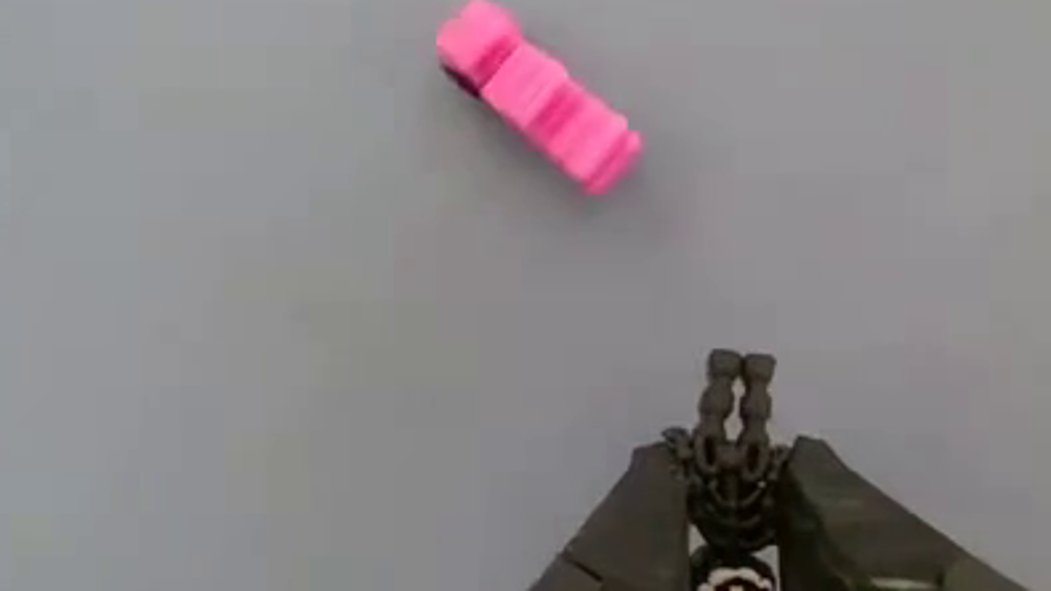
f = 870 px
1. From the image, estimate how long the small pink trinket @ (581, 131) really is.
A ruler laid along the small pink trinket @ (581, 131) would read about 1.4in.
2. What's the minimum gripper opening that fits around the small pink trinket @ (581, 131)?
Side to side, the width of the small pink trinket @ (581, 131) is about 0.4in.
